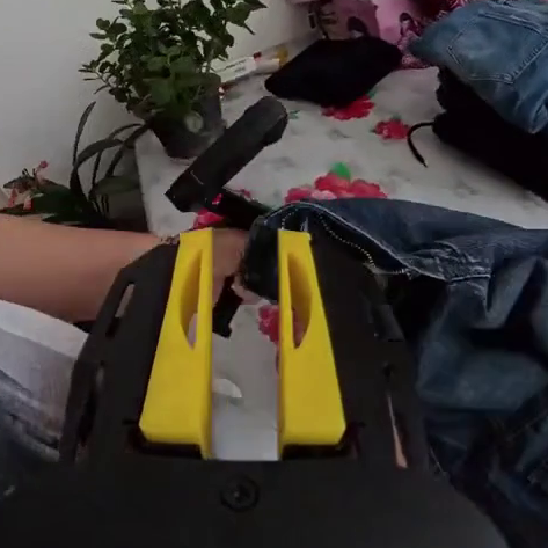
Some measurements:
**Question:** What distance is the spot at pixel x=440, y=51 from the camera at, in centimeters?
**Answer:** 50.4

**Question:** Give the depth of the spot at pixel x=408, y=175 relative to the camera. (Unit: centimeters)
**Answer:** 63.7

**Question:** Which one is more in the foreground, the spot at pixel x=356, y=21 or the spot at pixel x=450, y=198?
**Answer:** spot at pixel x=450, y=198

**Question:** Identify whichever of the spot at pixel x=475, y=49 and the spot at pixel x=293, y=365 lies farther from the camera.
**Answer:** spot at pixel x=475, y=49

**Question:** Tell me how far into the scene the spot at pixel x=293, y=140 sits, measured from the camera. (Unit: centimeters)
**Answer:** 81.4

**Question:** Any idea how far the spot at pixel x=475, y=49 is from the spot at pixel x=293, y=365, in centimeters?
**Answer:** 68.1

